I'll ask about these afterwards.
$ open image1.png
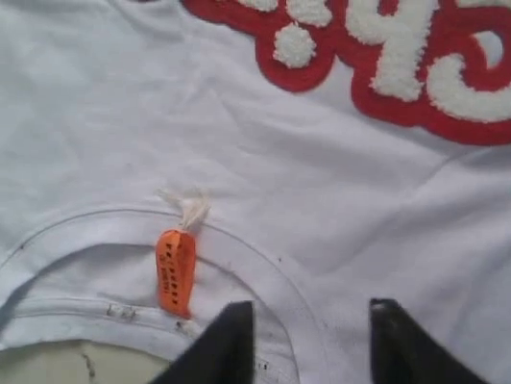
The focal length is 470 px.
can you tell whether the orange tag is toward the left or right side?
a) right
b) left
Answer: b
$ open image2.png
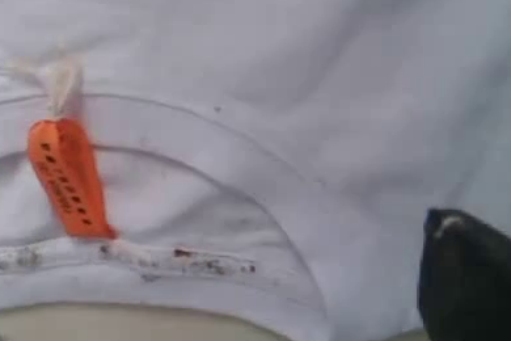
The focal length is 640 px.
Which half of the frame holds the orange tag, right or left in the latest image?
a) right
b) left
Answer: b
